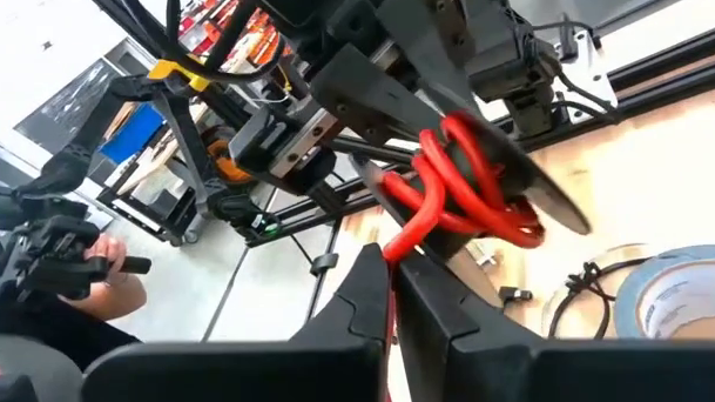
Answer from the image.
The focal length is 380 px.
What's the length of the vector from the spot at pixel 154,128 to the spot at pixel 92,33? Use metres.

~1.83 metres

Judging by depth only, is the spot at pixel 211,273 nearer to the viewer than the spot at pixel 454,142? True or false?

false

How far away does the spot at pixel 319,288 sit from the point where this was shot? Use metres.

~0.62 metres

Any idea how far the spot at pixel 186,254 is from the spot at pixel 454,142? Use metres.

~3.75 metres

